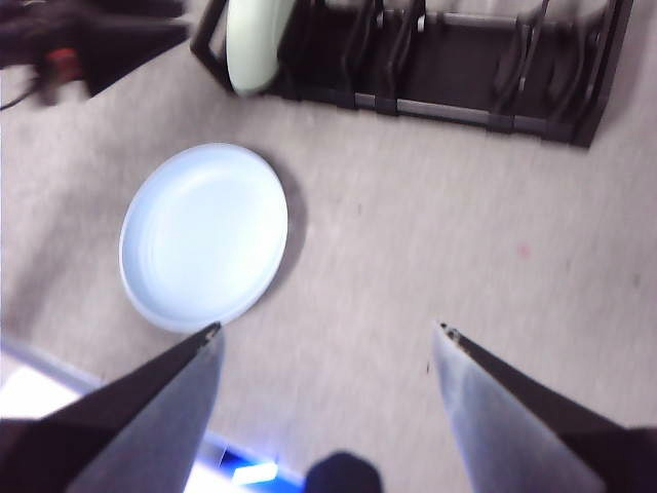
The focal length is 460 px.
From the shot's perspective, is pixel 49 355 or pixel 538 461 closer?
pixel 538 461

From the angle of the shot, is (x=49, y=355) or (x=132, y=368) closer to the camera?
(x=132, y=368)

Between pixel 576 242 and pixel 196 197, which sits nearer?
pixel 576 242

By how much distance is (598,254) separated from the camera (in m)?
0.394

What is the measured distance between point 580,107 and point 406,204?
0.169m

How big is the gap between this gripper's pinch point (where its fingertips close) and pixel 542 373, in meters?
0.312

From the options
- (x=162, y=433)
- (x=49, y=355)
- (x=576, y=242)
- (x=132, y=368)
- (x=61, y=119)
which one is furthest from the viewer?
(x=61, y=119)

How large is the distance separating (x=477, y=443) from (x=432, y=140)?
1.301ft

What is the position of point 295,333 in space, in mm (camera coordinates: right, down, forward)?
(-41, 87, 454)

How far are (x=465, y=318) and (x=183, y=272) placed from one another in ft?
0.989

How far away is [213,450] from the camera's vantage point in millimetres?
447

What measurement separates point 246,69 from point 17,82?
0.470m

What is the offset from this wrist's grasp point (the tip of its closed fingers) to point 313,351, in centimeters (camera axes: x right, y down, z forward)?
(-2.2, 7.7, 31.0)

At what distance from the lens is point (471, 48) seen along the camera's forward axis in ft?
1.549

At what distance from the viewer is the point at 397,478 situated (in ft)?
1.294

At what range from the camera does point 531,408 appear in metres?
0.087

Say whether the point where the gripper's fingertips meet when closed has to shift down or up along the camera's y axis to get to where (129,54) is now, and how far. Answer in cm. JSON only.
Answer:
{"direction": "up", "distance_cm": 18.0}

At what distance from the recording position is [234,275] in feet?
1.608

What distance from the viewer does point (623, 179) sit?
15.92 inches

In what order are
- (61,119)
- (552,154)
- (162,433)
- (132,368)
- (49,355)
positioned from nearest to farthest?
(162,433)
(552,154)
(132,368)
(49,355)
(61,119)

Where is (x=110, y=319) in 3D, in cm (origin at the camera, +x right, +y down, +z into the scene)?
(-25.3, 8.4, 51.9)

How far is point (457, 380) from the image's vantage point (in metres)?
0.115

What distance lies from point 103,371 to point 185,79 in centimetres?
35.9

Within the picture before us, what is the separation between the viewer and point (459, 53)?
1.558ft

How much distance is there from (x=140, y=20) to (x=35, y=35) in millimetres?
78

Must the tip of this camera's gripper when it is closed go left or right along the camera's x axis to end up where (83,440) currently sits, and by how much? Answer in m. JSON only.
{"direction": "left", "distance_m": 0.036}

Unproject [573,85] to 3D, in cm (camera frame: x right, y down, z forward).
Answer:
(21.0, -14.1, 41.3)
